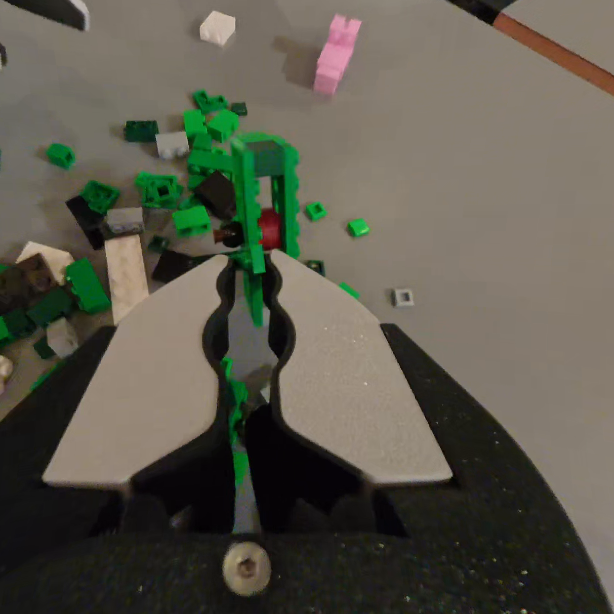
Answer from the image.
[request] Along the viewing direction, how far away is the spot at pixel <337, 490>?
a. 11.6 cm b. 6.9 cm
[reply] b
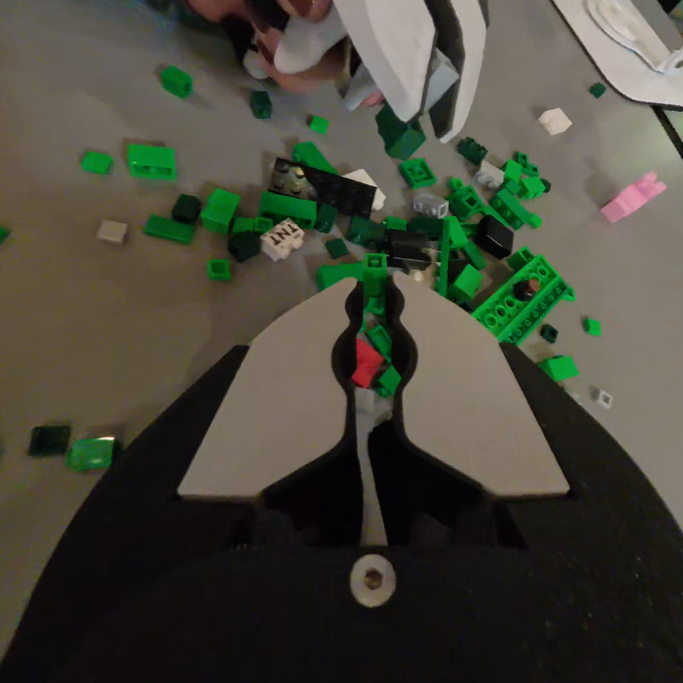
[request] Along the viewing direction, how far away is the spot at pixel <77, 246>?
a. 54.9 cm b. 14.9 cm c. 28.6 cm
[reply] b
